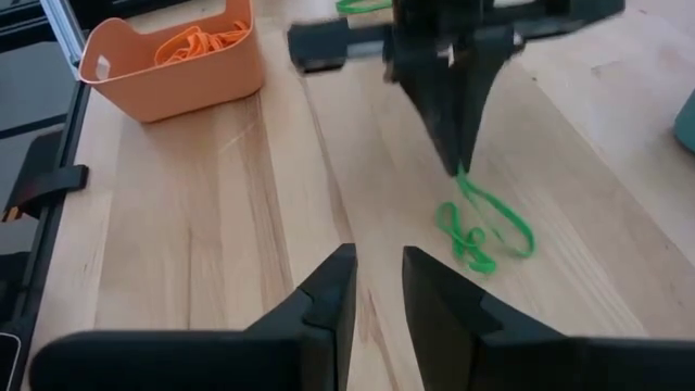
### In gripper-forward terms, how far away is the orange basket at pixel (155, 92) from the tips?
22.1 cm or so.

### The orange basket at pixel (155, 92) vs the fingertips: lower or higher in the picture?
In the picture, the orange basket at pixel (155, 92) appears higher than the fingertips.

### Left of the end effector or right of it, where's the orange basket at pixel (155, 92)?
Going by the photo, left.

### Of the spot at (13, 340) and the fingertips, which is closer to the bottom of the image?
The spot at (13, 340) is closer to the bottom edge than the fingertips.

